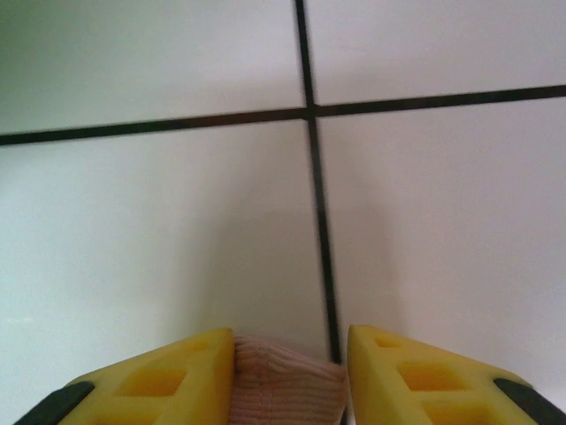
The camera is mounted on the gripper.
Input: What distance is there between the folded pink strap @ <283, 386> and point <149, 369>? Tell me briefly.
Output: Around 3.7 centimetres, point to point.
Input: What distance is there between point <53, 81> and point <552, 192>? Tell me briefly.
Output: Around 15.4 centimetres, point to point.
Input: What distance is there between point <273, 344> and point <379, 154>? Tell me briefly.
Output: Around 6.3 centimetres, point to point.
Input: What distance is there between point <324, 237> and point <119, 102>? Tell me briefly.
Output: Around 7.3 centimetres, point to point.
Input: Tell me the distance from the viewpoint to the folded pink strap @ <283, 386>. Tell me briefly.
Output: Its depth is about 9.1 centimetres.
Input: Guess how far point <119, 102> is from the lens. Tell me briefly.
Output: That's 10.5 centimetres.
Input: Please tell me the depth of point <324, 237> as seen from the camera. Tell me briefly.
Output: I'd say 10.2 centimetres.
